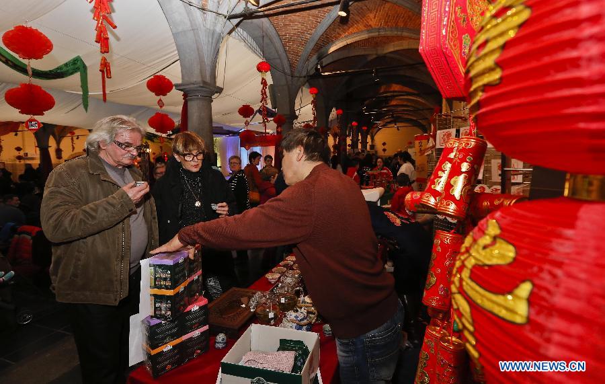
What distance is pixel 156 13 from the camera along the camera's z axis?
5.39 metres

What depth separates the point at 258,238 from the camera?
4.39 ft

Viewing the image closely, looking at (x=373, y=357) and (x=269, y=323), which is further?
(x=269, y=323)

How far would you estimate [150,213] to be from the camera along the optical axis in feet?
7.15

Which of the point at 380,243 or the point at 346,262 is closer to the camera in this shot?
the point at 346,262

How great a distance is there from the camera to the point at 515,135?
41 centimetres

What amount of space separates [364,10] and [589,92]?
38.8 ft

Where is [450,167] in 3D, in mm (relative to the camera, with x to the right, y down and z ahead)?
(480, -81, 1019)

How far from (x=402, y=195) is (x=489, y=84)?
3710 millimetres

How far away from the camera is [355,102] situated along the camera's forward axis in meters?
21.8

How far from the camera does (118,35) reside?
5293mm

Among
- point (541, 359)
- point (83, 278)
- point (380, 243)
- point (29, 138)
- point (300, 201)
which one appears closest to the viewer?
point (541, 359)

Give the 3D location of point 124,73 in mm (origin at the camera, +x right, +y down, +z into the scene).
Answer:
(-3727, -2471, 6539)

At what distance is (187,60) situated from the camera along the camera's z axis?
5691 millimetres

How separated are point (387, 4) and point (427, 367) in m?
11.5

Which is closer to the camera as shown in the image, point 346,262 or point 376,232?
point 346,262

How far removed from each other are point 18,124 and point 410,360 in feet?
58.3

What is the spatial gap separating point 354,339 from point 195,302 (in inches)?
34.0

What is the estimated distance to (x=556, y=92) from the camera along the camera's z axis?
342 mm

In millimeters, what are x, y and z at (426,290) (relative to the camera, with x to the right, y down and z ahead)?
(481, 380, 1214)

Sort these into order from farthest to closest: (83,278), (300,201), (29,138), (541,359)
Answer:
(29,138) → (83,278) → (300,201) → (541,359)

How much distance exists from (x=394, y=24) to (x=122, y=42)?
383 inches

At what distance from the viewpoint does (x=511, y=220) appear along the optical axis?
0.44m
